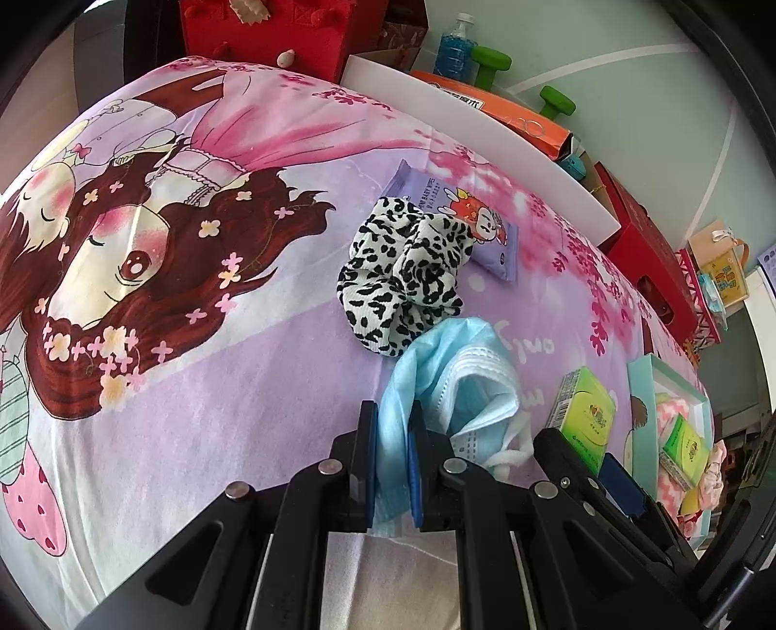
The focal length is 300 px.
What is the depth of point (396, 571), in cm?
10.0
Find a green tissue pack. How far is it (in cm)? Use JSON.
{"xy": [583, 412], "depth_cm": 14.8}
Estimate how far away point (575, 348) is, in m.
0.200
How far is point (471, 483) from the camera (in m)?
0.067
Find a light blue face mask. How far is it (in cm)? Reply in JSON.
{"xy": [456, 368], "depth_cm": 10.2}
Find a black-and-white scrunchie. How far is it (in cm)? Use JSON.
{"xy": [397, 283], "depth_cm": 11.4}
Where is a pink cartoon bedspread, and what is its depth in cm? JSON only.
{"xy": [179, 346], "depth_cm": 10.7}
